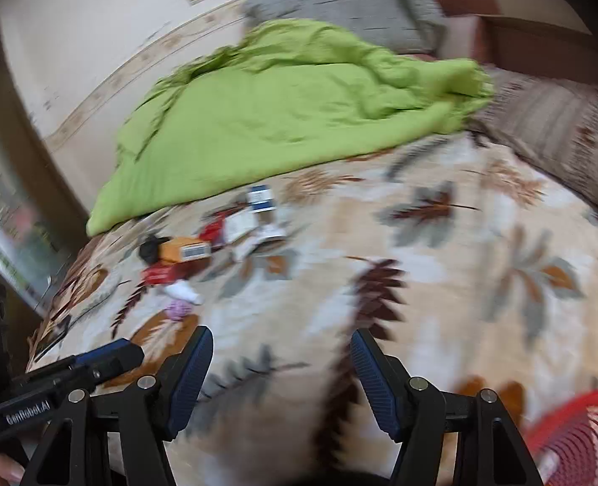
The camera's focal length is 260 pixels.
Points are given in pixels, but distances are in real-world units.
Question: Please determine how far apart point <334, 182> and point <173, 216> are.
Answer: The distance is about 407 millimetres.

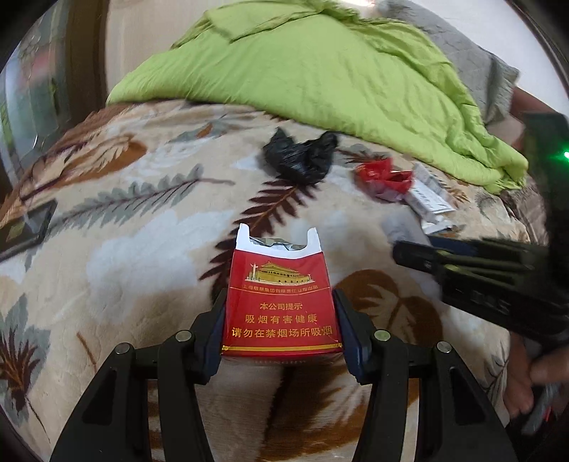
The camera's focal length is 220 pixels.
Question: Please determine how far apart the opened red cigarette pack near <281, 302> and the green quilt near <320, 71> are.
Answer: The distance is about 493 millimetres.

